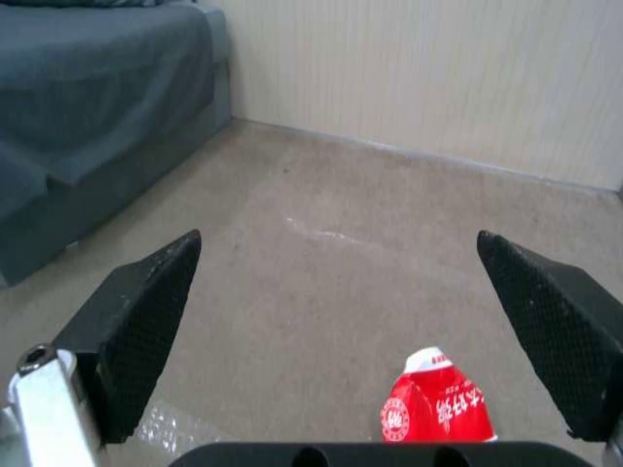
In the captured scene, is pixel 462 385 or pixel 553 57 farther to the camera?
pixel 553 57

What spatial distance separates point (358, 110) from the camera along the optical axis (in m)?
1.043

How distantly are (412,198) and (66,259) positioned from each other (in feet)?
2.692

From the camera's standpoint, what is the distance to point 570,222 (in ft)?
2.612

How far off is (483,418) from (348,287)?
0.274 m

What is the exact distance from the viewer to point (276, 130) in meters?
1.127

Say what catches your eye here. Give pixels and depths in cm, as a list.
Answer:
- crushed red-white cup [435, 403]: 43.3 cm

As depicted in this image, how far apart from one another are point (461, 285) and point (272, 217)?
436 mm

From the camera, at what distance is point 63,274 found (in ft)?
2.096

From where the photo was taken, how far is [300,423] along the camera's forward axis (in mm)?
438

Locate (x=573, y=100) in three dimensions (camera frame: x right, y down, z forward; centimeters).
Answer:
(70.7, -26.8, 84.5)

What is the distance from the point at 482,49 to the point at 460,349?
66.1 centimetres

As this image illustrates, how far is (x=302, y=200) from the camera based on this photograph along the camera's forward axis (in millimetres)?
835

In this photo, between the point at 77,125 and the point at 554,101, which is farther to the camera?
the point at 554,101

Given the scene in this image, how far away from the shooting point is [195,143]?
1.008 m

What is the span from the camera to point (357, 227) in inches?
29.82

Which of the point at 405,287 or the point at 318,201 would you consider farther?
the point at 318,201

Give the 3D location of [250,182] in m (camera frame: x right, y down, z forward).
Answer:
(-0.172, -0.105, 0.891)
